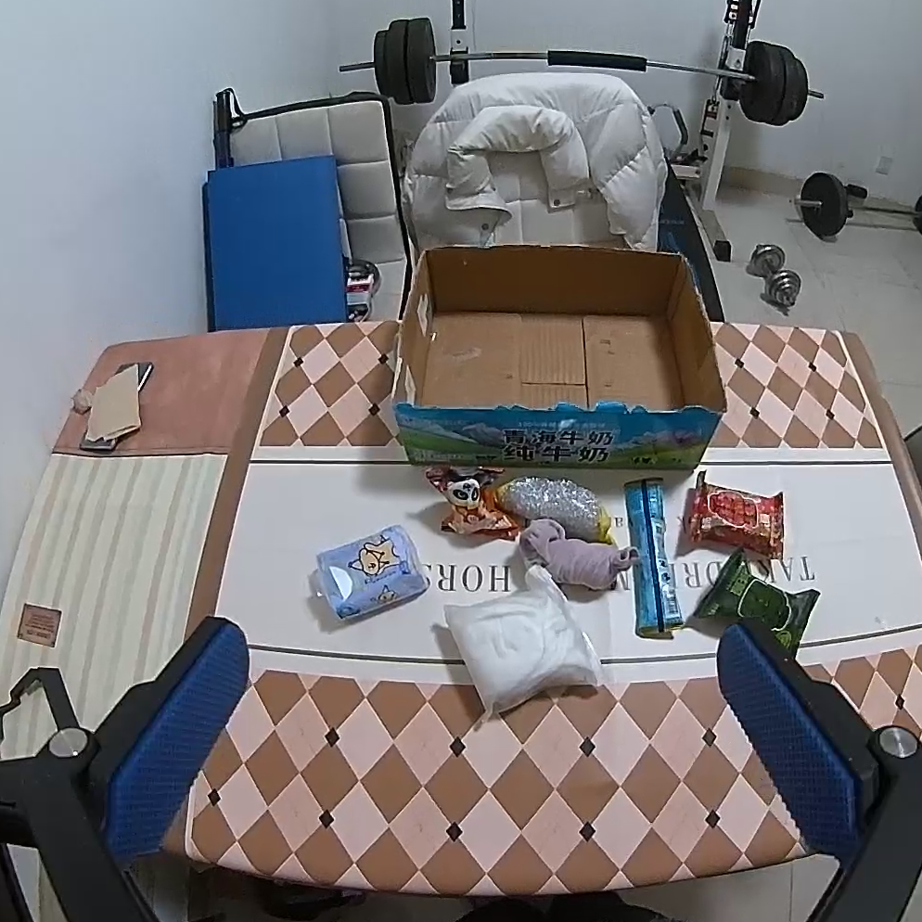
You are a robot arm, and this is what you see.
Input: Quick one: tapping the blue tissue pack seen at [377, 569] to move it farther from the green packet seen at [737, 595]. right or left side, as seen in the image?
Output: Right.
Input: With zero at the image's left edge, would a horizontal ruler reading at the blue tissue pack exceed one at the green packet seen at [737, 595]?
Output: No.
Input: Compared with the spot now at the image centre, does the red snack bag seen at [722, 516] slip out of the picture later or earlier when the camera turns right?
Output: Later.
